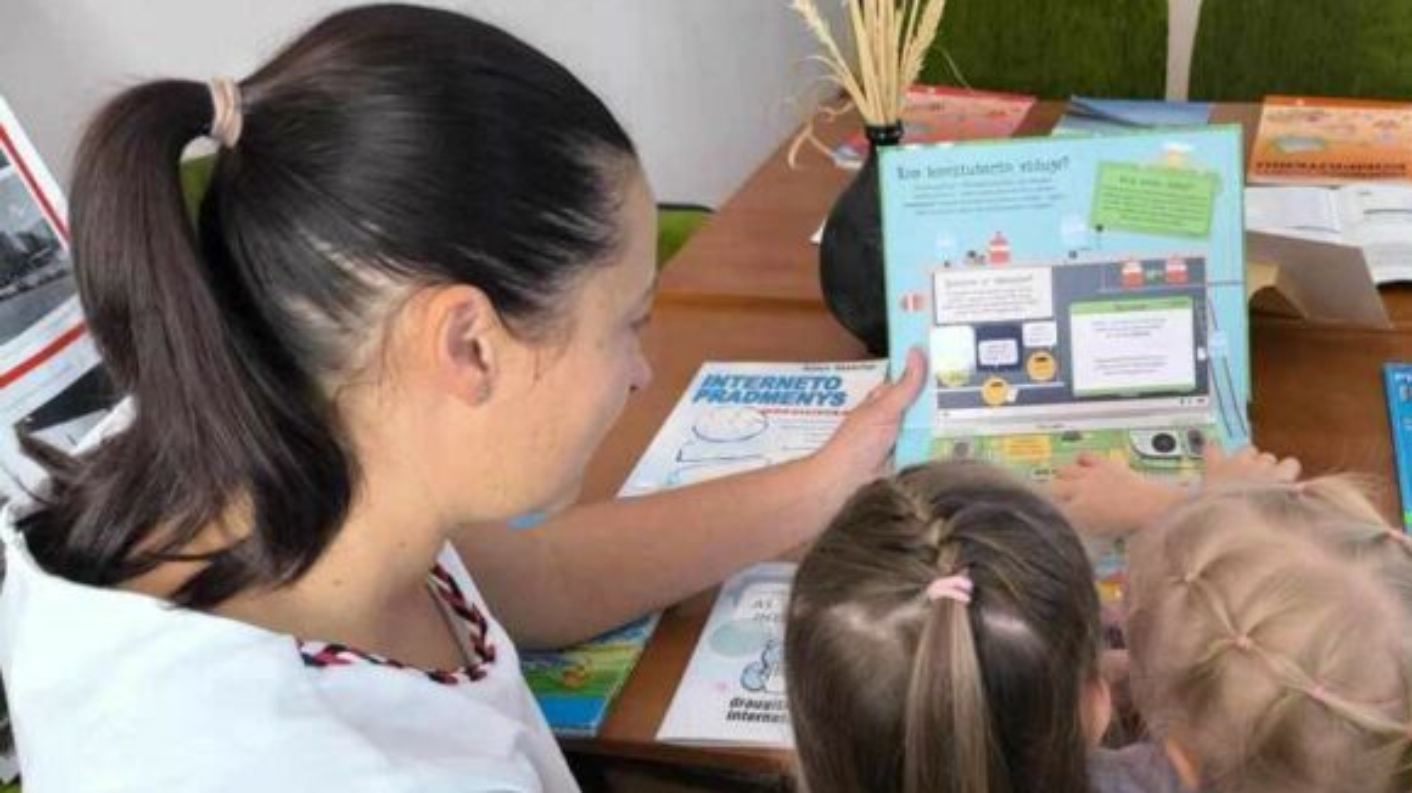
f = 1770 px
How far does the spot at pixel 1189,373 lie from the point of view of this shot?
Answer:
56.5 in
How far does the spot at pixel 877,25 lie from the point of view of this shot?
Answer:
56.9 in
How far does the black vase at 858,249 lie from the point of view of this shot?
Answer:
60.2 in
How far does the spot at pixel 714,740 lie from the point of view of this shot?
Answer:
48.4 in
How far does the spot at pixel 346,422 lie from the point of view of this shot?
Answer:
40.1 in
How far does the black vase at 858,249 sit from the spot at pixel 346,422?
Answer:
24.1 in
